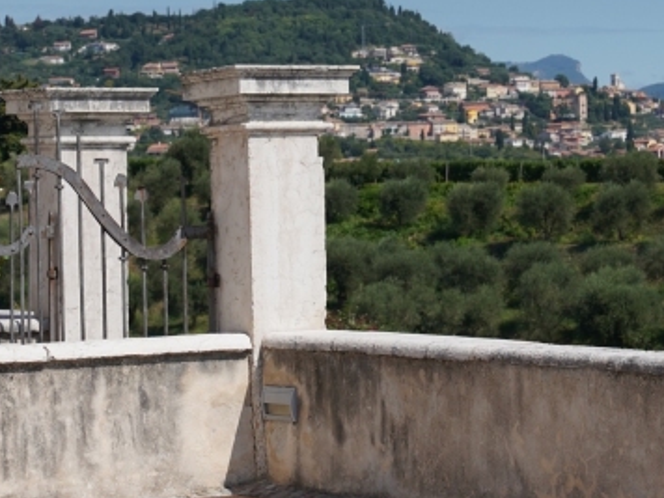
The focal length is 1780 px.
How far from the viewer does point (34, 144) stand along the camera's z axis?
395 inches

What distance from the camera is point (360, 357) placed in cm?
830

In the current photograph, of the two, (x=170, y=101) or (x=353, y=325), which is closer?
(x=353, y=325)

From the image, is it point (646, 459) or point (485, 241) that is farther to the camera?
point (485, 241)

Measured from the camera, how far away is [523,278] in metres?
67.8

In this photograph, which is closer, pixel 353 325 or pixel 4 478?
pixel 4 478

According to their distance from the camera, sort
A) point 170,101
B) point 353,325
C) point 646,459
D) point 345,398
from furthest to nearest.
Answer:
point 170,101, point 353,325, point 345,398, point 646,459

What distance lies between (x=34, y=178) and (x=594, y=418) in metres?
3.40

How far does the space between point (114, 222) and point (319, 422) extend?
142 centimetres

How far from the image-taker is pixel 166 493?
8.59 meters

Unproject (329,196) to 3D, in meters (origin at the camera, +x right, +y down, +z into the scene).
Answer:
(-0.12, -2.23, 76.28)

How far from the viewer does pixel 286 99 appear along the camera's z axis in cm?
860

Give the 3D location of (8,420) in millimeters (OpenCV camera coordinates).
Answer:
(-1477, 783, 8129)

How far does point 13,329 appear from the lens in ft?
29.1

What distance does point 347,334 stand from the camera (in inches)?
329

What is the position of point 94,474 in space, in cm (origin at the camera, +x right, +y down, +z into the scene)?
(-111, 106, 836)

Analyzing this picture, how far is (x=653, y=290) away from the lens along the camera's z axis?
2586 inches

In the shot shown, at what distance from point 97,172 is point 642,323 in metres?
54.8

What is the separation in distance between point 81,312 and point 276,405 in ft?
5.41

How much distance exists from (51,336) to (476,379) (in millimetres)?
2567

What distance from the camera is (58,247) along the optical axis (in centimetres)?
896

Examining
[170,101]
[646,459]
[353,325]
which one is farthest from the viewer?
[170,101]

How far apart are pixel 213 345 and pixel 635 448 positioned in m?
2.36
